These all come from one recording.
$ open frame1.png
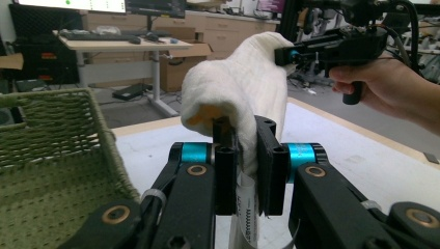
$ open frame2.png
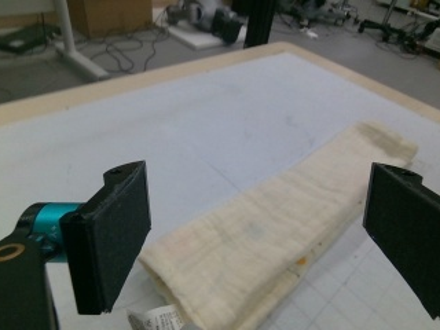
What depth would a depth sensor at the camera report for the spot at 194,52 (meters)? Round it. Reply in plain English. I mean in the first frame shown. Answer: The depth at the spot at 194,52 is 2.5 meters.
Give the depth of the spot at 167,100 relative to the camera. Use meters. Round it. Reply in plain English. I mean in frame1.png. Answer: The distance between the lens and the spot at 167,100 is 2.3 meters.
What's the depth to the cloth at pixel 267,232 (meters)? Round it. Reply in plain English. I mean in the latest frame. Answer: Looking through the camera, the cloth at pixel 267,232 is about 0.2 meters away.
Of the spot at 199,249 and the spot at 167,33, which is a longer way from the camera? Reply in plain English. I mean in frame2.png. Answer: Checking the spot at 199,249 against the spot at 167,33, the farther from the camera turns out to be the spot at 167,33.
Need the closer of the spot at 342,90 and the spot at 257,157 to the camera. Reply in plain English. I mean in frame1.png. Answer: Between the spot at 342,90 and the spot at 257,157, the lens is nearest to the spot at 257,157.
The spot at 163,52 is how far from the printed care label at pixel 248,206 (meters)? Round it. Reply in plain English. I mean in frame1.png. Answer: distance from the printed care label at pixel 248,206 to the spot at 163,52 is roughly 2.4 meters
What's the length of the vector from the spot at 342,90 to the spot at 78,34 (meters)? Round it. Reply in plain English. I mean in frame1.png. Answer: Taking depth into account, the spot at 342,90 and the spot at 78,34 are 1.6 meters apart.
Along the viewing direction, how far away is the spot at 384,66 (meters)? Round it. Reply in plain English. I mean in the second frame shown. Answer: The spot at 384,66 appears at a camera distance of 2.4 meters.
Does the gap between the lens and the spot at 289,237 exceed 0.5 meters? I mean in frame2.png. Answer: no
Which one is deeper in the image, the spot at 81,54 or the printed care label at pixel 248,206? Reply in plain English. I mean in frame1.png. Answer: Ranking the printed care label at pixel 248,206 and the spot at 81,54 by depth, the farther comes out as the spot at 81,54.
